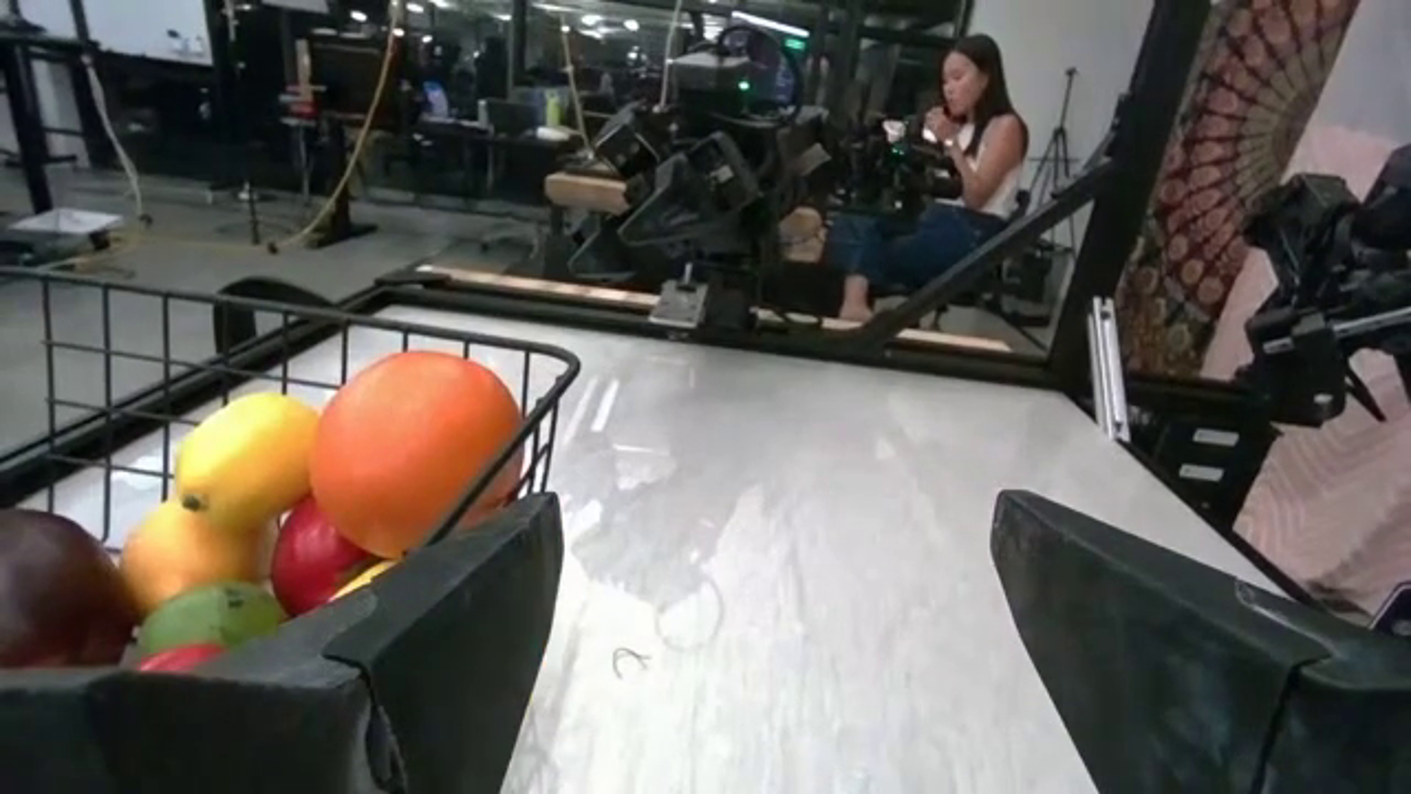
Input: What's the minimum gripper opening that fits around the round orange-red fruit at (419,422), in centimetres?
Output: Approximately 7.1 cm.
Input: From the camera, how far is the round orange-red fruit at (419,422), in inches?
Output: The round orange-red fruit at (419,422) sits about 9.3 in away.
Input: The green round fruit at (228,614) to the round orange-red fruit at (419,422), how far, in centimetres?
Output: The distance is about 8.5 cm.
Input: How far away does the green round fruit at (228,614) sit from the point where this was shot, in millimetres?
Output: Roughly 227 mm from the viewpoint.
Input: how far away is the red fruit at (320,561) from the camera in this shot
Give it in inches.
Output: The camera is 10.4 in from the red fruit at (320,561).
